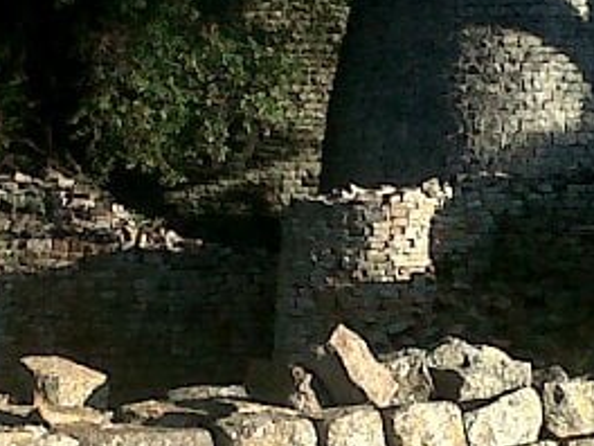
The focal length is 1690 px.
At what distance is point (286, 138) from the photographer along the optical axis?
21.8 metres

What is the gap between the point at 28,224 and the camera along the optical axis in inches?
598

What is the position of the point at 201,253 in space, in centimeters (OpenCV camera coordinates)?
(-86, 27, 1545)

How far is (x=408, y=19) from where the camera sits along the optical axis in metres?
16.3

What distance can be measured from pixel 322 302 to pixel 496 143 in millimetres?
3162

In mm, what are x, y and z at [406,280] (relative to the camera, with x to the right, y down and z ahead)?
(841, 443, 13009)

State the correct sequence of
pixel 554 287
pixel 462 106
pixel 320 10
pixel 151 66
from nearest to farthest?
1. pixel 554 287
2. pixel 462 106
3. pixel 151 66
4. pixel 320 10

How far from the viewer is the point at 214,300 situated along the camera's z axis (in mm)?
15347

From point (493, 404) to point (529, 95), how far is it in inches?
442

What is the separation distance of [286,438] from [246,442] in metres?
0.11

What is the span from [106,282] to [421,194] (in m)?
3.32

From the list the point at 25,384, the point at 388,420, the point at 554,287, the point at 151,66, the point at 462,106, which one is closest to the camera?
the point at 388,420

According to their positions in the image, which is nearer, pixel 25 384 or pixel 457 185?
pixel 25 384

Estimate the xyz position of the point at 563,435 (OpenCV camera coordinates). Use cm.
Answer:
(75, 60, 472)

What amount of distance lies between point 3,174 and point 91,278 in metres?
3.33

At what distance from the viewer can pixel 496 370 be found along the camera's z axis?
4.81 m

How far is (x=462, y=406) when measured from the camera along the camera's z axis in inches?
183

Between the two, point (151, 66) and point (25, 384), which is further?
point (151, 66)

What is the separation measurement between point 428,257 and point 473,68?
309 cm

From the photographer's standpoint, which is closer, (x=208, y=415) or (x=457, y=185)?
(x=208, y=415)

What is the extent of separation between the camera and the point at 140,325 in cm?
1518

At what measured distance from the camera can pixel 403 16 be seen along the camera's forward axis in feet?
53.7

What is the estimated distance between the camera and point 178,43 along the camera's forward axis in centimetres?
1882
